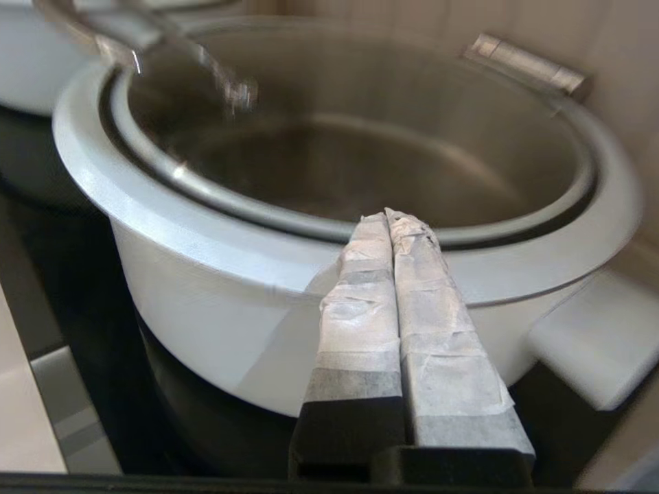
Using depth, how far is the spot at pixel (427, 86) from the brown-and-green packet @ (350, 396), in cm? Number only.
not in this picture
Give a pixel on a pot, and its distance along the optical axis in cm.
(187, 294), 20.2cm
